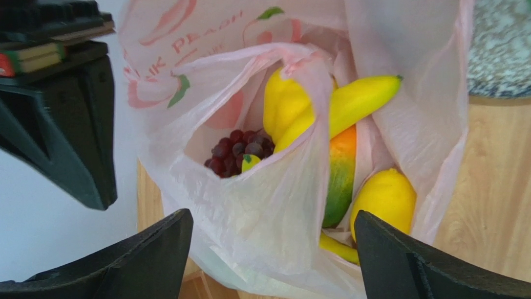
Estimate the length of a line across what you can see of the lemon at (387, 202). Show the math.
Real size ≈ 5.8 cm
Opposite edges: (352, 208), (415, 199)
Size in the image = √((415 - 352)² + (208 - 199)²) = 64 px
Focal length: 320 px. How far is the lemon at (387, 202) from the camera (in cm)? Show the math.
Distance = focal length × real size / size in the image = 320 × 5.8 / 64 = 29.0 cm
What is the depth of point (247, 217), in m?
0.255
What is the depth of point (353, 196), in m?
0.323
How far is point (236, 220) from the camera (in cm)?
25.9
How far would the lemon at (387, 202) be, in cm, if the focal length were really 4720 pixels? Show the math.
Distance = focal length × real size / size in the image = 4720 × 5.8 / 64 = 427.8 cm
